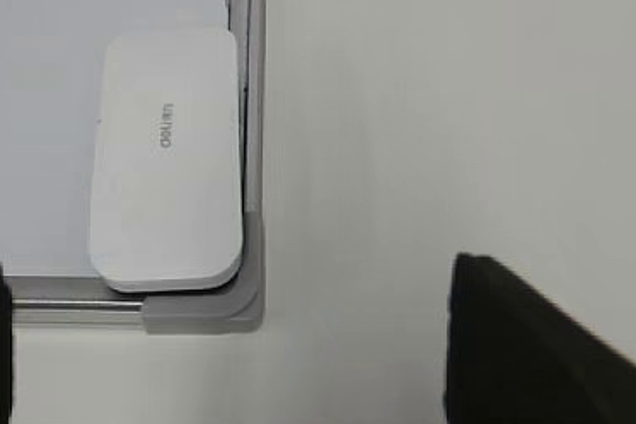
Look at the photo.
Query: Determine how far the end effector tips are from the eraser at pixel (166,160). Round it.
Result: About 23 cm.
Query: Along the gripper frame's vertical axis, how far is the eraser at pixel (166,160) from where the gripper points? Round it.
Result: Down 8 cm.
